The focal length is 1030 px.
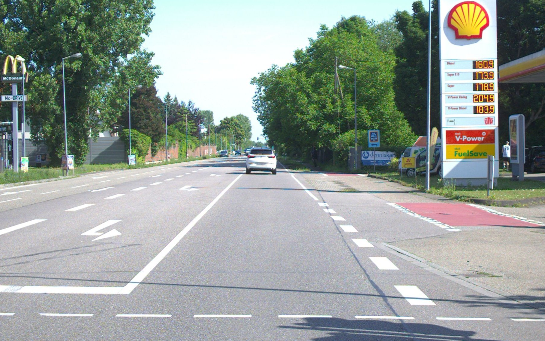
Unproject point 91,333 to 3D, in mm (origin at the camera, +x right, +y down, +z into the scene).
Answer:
(-1481, 1322, 8400)

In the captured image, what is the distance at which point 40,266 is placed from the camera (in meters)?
13.0

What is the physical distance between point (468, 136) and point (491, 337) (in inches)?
1149

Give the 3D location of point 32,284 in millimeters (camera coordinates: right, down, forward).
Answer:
(-2635, 1244, 11290)

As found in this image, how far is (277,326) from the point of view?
28.8ft

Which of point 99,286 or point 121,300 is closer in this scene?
point 121,300

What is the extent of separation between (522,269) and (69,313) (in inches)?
244

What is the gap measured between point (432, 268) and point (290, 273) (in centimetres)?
205

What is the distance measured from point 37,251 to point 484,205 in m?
16.5

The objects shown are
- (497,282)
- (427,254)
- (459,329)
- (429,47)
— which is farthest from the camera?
(429,47)

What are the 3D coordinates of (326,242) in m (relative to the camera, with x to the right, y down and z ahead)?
(0.87, 1.15, 16.47)

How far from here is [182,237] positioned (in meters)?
17.2

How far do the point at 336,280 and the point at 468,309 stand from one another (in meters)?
2.36

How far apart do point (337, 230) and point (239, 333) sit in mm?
10724

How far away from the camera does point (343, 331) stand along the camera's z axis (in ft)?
28.3

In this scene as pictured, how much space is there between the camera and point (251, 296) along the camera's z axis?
10.6m

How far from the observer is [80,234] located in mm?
17749

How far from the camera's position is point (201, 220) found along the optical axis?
69.4ft

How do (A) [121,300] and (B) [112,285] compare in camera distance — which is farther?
(B) [112,285]

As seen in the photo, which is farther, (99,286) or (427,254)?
(427,254)

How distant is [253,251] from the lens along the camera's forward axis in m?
15.0

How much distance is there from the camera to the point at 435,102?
217 feet

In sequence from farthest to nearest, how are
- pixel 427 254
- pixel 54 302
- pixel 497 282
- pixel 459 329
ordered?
pixel 427 254 → pixel 497 282 → pixel 54 302 → pixel 459 329
